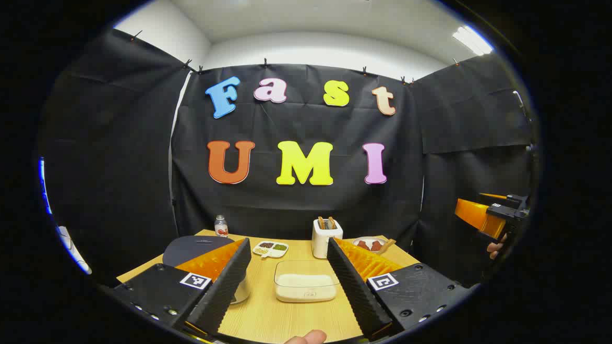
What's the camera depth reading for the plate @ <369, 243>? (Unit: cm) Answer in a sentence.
The plate @ <369, 243> has a depth from the camera of 75.2 centimetres.
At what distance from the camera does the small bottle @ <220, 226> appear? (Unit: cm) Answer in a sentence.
The small bottle @ <220, 226> is at a depth of 65.3 centimetres.
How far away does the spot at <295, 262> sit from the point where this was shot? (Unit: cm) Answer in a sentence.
The z-distance from the camera to the spot at <295, 262> is 60.3 centimetres.
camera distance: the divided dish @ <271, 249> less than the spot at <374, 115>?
Yes
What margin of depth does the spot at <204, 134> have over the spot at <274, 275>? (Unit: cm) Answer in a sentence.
In this image, the spot at <204, 134> is behind the spot at <274, 275> by roughly 39.9 centimetres.
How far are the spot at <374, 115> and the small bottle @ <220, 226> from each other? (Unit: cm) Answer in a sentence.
The real-world distance between the spot at <374, 115> and the small bottle @ <220, 226> is approximately 114.2 centimetres.
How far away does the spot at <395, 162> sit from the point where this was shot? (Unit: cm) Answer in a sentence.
The depth of the spot at <395, 162> is 96.2 centimetres.
